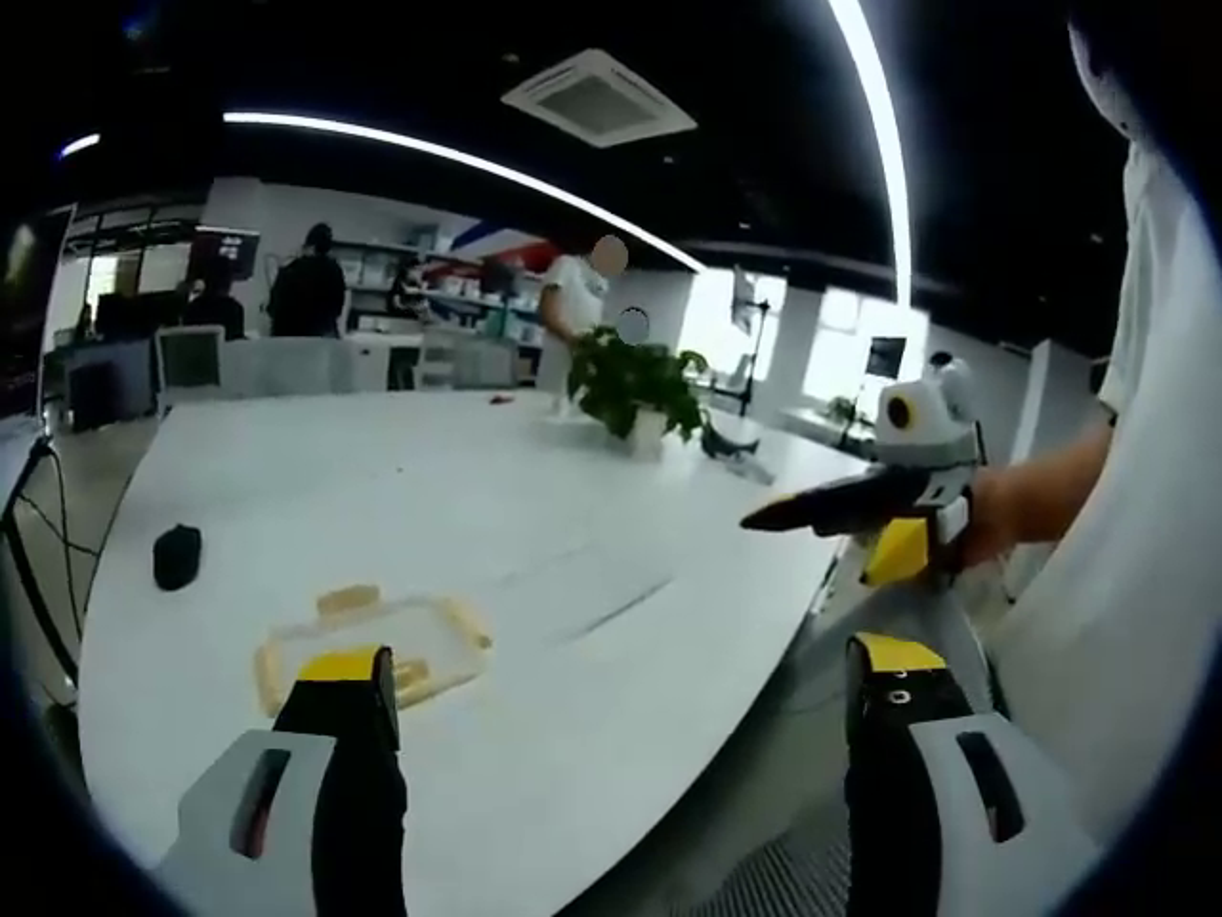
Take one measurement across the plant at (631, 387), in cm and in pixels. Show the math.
Actual size ~ 31.5 cm
Endpoints: (571, 369), (699, 407)
Size in the image = sqrt((699 - 571)**2 + (407 - 369)**2) = 134 px
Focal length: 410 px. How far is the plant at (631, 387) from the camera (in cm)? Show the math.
Depth = focal length * actual size / size in the image = 410 * 31.5 / 134 = 96.4 cm
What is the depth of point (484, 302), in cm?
488.3
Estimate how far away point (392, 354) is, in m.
2.658
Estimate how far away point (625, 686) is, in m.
0.300
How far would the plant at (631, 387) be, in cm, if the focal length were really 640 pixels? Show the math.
Depth = focal length * actual size / size in the image = 640 * 31.5 / 134 = 150.4 cm
